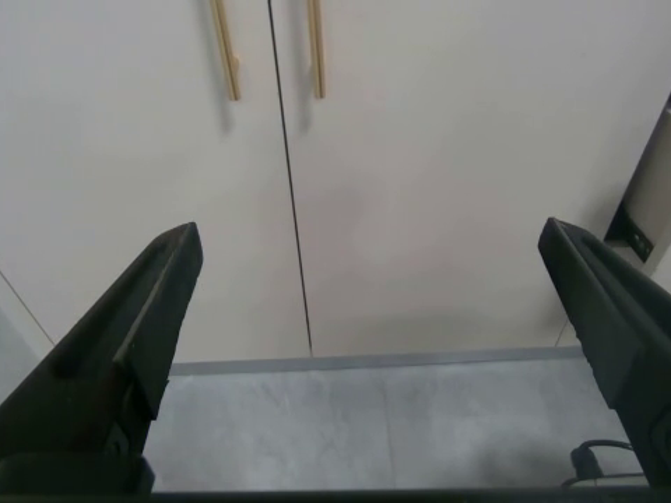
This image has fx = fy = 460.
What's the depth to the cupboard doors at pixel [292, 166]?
Its depth is about 19.6 in.
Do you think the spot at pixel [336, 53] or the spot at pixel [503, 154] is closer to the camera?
Going with the spot at pixel [336, 53].
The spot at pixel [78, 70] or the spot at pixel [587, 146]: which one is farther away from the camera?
The farther one is the spot at pixel [587, 146].
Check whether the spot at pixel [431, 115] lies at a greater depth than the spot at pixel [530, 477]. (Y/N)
N.
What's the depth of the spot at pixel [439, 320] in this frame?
Roughly 26.8 in.
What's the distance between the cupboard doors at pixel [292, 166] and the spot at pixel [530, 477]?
Around 23.5 in.
